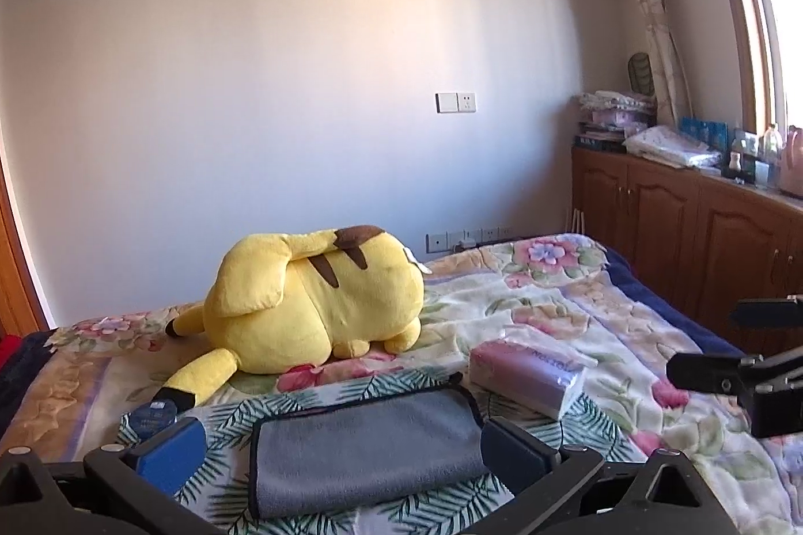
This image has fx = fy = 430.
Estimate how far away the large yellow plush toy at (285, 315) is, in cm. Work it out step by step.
Physical span ≈ 22.2 cm
Endpoints: (264, 234), (299, 364)
Apparent span = √((299 − 264)² + (364 − 234)²) = 135 px
Distance = focal length × physical span ÷ apparent span = 430 × 22.2 ÷ 135 = 70.7 cm
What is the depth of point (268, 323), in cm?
66.6
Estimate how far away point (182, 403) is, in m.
0.598
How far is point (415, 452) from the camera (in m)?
0.477
